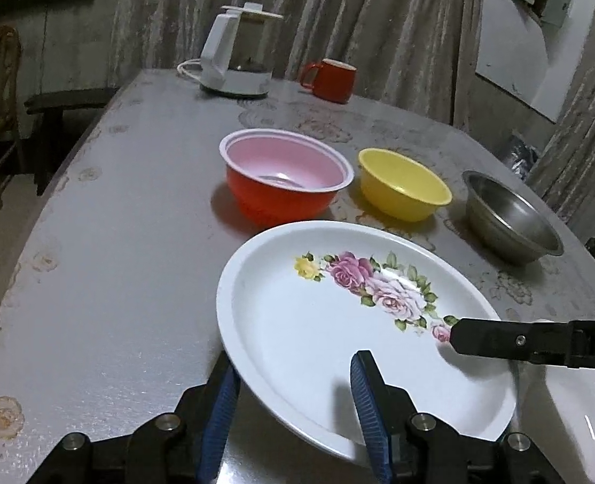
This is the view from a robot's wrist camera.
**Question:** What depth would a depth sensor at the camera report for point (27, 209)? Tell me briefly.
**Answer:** Its depth is about 51.8 inches.

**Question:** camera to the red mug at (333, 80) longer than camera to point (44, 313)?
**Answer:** Yes

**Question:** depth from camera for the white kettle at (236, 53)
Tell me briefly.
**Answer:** Estimated at 20.2 inches.

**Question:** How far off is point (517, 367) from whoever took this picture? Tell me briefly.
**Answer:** It's 5.0 inches away.

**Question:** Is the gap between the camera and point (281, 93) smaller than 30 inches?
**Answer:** Yes

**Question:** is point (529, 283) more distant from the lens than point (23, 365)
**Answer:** Yes

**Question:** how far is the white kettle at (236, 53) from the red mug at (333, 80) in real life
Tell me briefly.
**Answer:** They're about 9.4 inches apart.

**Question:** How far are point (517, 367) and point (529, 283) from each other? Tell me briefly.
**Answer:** Estimated: 11.2 inches.

